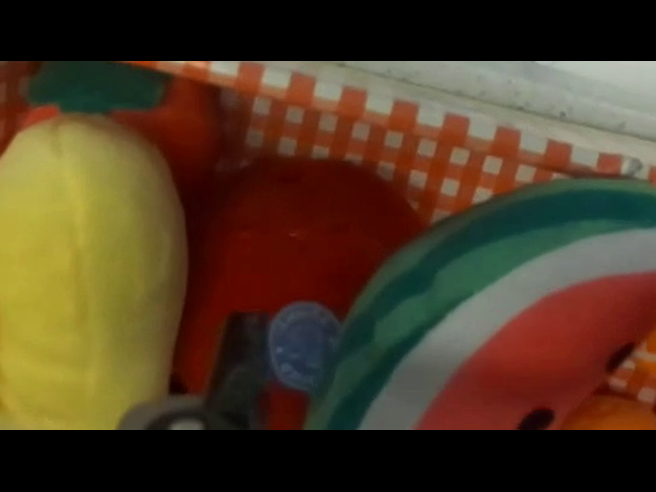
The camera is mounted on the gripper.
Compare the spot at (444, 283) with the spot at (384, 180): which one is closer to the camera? the spot at (444, 283)
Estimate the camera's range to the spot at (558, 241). approximately 161 millimeters
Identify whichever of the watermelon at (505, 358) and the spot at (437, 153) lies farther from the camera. the spot at (437, 153)
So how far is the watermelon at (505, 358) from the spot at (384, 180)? approximately 102 millimeters
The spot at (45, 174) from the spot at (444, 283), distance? approximately 90 millimeters
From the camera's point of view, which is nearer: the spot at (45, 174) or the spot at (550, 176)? the spot at (45, 174)
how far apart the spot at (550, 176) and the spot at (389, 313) approximately 127 millimeters
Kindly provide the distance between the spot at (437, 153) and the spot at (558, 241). approximately 122 millimeters
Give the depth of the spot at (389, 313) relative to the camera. approximately 172 millimeters
